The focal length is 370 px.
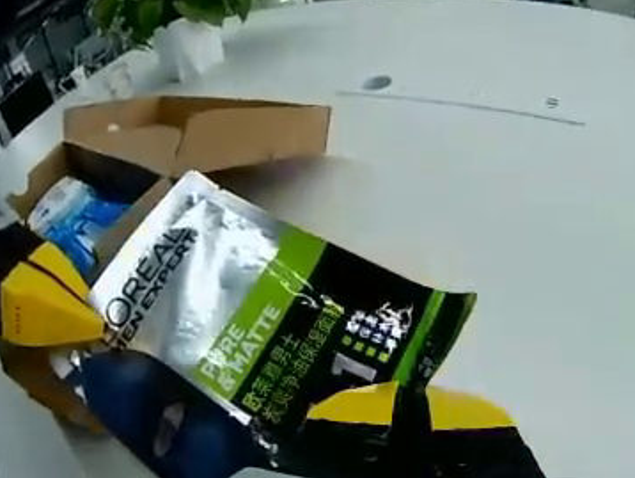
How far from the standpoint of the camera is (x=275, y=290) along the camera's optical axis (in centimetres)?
15.4

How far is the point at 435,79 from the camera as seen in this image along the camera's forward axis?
40.7 cm

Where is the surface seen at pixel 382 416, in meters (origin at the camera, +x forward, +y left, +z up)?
(0.084, -0.014, -0.044)

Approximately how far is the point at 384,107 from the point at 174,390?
344mm

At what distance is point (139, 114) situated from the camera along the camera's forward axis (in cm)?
44.9

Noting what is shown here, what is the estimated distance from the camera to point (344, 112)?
0.397 m

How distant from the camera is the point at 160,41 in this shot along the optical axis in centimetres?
63.0

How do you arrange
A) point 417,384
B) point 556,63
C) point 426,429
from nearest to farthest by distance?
point 426,429, point 417,384, point 556,63

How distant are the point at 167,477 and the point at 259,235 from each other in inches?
4.54

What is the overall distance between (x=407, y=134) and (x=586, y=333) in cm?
24.0

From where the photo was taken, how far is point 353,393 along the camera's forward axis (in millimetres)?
98

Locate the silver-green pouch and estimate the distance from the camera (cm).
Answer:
(268, 322), 14.8 cm

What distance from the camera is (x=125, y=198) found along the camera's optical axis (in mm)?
282

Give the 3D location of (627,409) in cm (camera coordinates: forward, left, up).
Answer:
(12.2, -14.2, -8.9)

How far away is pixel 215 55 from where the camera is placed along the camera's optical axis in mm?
698

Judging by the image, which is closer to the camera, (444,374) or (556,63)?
(444,374)

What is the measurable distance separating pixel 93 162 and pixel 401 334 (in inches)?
12.66

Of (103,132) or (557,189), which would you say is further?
(103,132)
